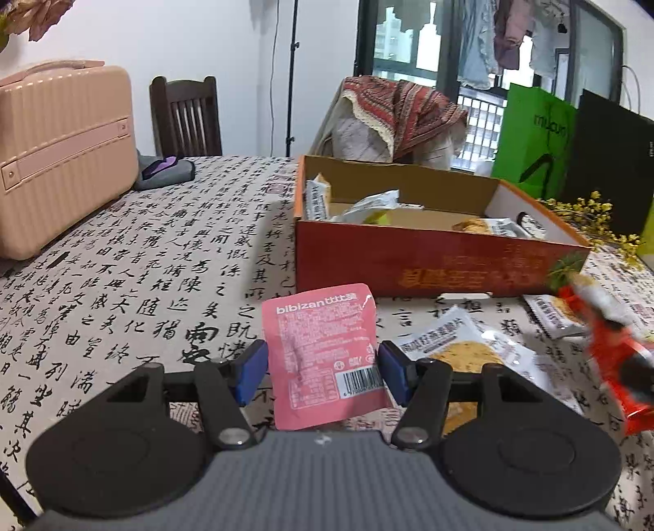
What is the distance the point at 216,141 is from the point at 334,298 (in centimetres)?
111.8

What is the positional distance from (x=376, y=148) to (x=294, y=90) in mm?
820

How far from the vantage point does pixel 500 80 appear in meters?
2.693

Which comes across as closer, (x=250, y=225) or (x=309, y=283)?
(x=309, y=283)

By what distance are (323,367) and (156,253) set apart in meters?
0.251

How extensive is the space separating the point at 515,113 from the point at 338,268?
22.81 inches

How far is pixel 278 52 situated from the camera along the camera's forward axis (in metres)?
1.361

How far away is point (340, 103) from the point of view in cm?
108.4

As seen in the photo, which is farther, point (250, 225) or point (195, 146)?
point (195, 146)

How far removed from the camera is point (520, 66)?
233.0 cm

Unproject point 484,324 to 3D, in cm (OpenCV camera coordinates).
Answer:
(14.1, 4.6, 24.0)

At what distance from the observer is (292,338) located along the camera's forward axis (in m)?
0.142

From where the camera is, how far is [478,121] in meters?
2.932

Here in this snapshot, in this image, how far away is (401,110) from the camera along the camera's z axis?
39.74 inches

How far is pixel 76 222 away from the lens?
1.095 feet

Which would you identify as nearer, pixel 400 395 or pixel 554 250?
pixel 400 395

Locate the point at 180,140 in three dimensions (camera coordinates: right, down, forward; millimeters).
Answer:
(-450, -414, 818)
